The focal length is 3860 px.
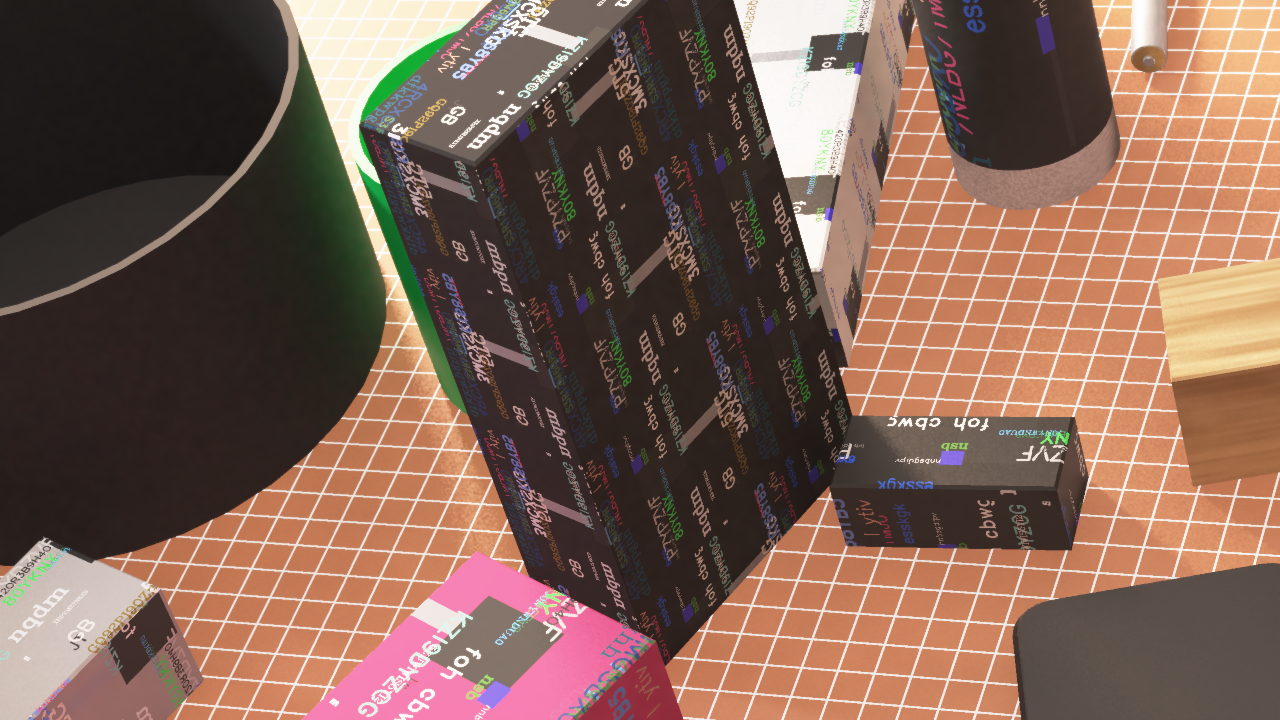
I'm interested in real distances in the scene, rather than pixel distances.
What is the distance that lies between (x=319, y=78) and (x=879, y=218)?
21.1cm

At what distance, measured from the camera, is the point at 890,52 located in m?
1.138

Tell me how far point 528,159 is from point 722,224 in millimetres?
81

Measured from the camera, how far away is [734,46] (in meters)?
0.944

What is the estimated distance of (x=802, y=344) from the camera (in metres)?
1.005

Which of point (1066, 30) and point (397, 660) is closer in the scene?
point (397, 660)

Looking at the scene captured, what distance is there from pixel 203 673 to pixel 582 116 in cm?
22.1

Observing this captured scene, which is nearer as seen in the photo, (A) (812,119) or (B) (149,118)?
(A) (812,119)

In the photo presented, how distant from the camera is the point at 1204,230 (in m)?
1.073

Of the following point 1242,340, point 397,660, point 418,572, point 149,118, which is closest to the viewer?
point 397,660

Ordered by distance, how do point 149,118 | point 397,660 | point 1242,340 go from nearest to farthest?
point 397,660 → point 1242,340 → point 149,118

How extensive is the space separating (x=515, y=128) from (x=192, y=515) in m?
0.235

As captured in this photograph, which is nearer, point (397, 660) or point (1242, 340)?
point (397, 660)

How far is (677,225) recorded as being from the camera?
948 millimetres

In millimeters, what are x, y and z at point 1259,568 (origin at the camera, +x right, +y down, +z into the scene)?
(155, 52, 965)

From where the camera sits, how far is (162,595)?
1015mm

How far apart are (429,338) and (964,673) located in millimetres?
194

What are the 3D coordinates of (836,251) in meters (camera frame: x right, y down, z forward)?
(0.054, -0.030, 1.060)

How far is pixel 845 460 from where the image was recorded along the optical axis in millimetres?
1006

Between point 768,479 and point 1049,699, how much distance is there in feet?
0.343

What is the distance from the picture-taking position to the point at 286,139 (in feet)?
3.466

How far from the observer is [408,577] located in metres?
1.049

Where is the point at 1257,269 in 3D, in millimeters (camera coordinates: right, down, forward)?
(160, -23, 998)
